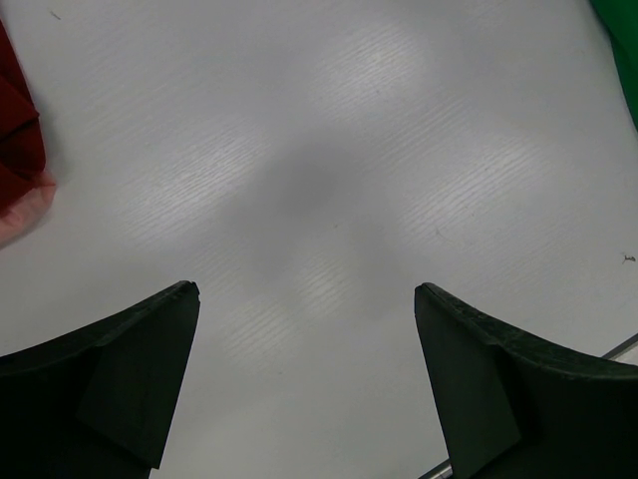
Query: How much distance separates the camera from the spot at [312, 21]? Round it. Spell it out.
Result: Twenty-seven centimetres
Query: Is it the spot at [271, 105] or the spot at [94, 366] that's farther from the camera?
Result: The spot at [271, 105]
Query: How far into the scene is the spot at [78, 137], counting from the camera? Round it. Spell it out.
Result: Twenty-six centimetres
Query: How much distance separates the camera from the spot at [347, 35]? Round it. Spell it out.
Result: Twenty-seven centimetres
Query: Estimate how far the spot at [347, 35] lies from the spot at [78, 137] in the physical scene. Round it. Spell it out.
Result: Twenty centimetres
Query: Tell me the distance between the spot at [571, 76] and the spot at [312, 21]. Round it. Spell it out.
Result: Twenty-one centimetres
Query: Ranking the spot at [459, 412] and the spot at [571, 76] by distance from the camera, which comes out farther?
Result: The spot at [571, 76]
Query: What's the distance between the spot at [94, 366] and the spot at [459, 412]? Round it. Spell it out.
Result: Nine centimetres
